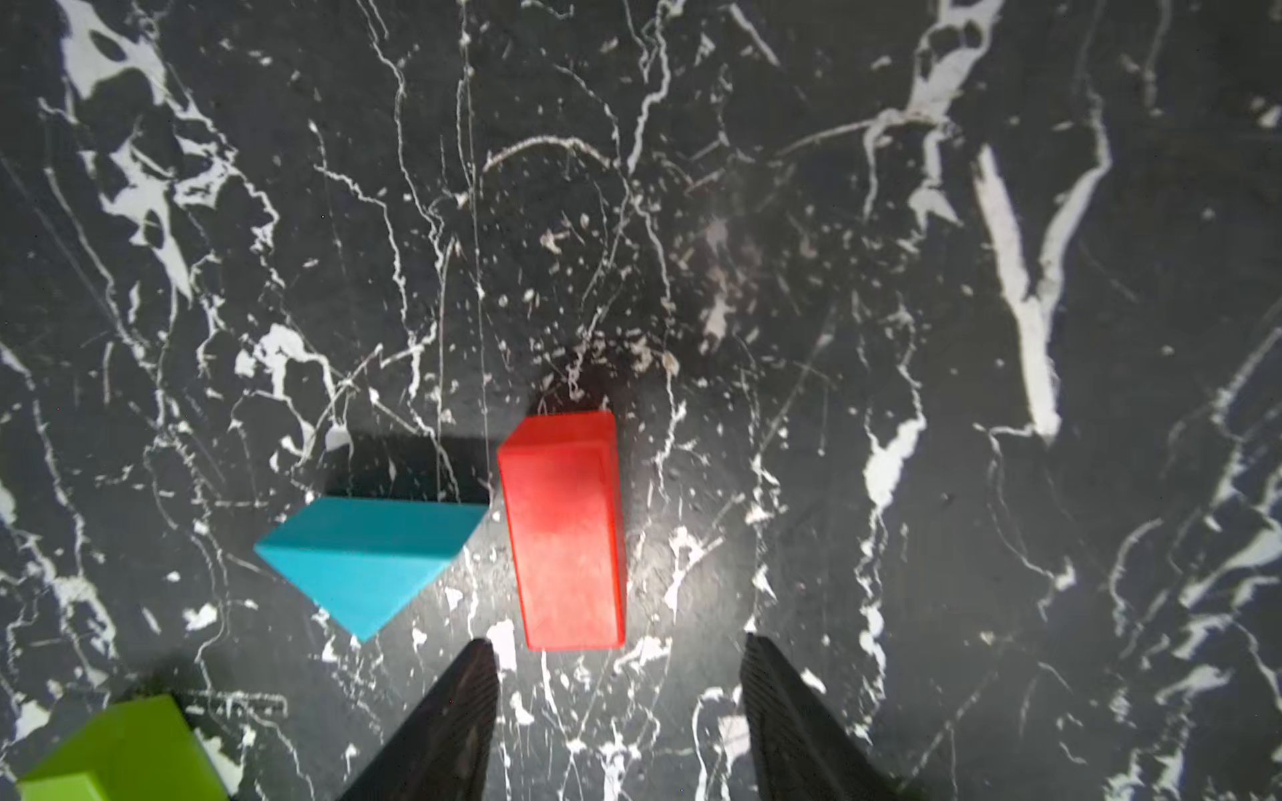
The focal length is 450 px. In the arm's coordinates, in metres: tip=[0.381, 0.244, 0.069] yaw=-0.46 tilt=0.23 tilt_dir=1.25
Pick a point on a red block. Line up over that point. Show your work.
Red block: at (566, 533)
Spot straight below the gripper: (647, 528)
Gap right in the picture: about -0.022 m
Gap up in the picture: about 0.013 m
Picture right, in the arm's axes = (cos(yaw), sin(yaw)) = (cos(-0.46), sin(-0.46)) = (0.896, -0.444)
Picture up, in the arm's axes = (-sin(yaw), cos(yaw)) = (0.444, 0.896)
Move = gap right * picture right + gap up * picture up = -0.022 * (0.896, -0.444) + 0.013 * (0.444, 0.896) = (-0.014, 0.021) m
Goal = tip + move = (0.381, 0.244) + (-0.014, 0.021) = (0.367, 0.265) m
Distance to move = sqrt((-0.014)^2 + 0.021^2) = 0.025 m
Lined up already (within 0.02 m)? 0.025 >= 0.02, so no
